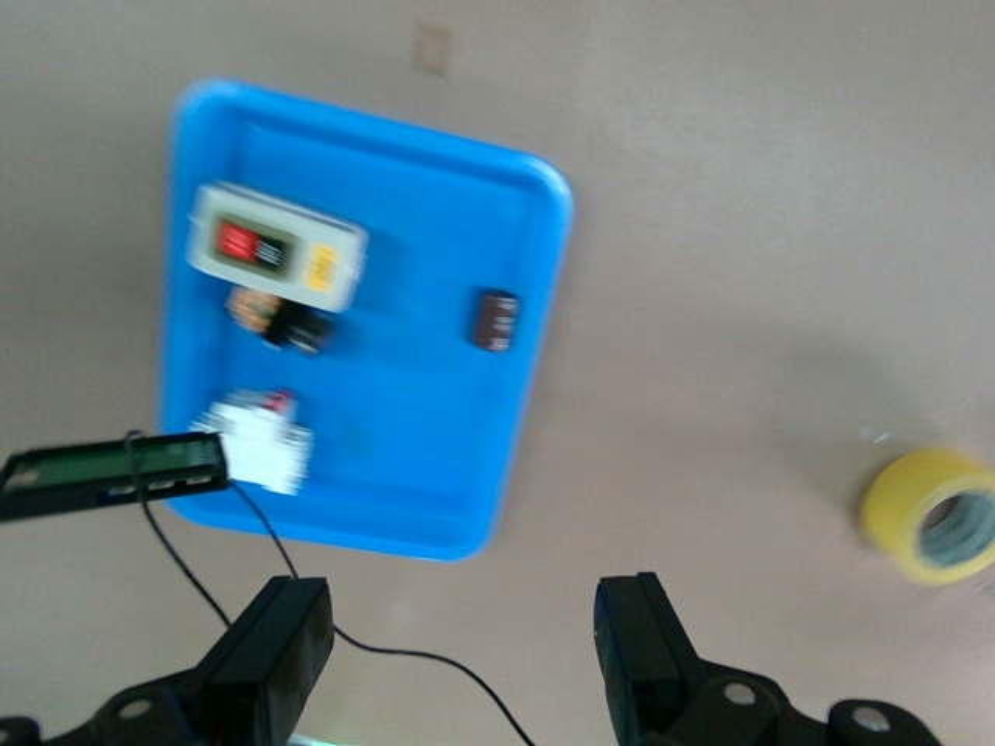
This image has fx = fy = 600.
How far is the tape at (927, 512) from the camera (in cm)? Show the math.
Real span ≈ 12.1 cm
Edge pixels: (927, 449), (927, 583)
Span in the image = 583 - 449 = 134 px
Distance from the camera = focal length · real span / span in the image = 600 · 12.1 / 134 = 54.2 cm
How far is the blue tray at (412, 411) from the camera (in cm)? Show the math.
Real span ≈ 33.0 cm
Edge pixels: (283, 535), (385, 120)
Span in the image = √((385 - 283)² + (535 - 120)²) = 427 px
Distance from the camera = focal length · real span / span in the image = 600 · 33.0 / 427 = 46.4 cm
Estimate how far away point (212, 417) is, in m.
0.462
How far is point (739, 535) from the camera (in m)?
0.558
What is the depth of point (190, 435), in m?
0.358
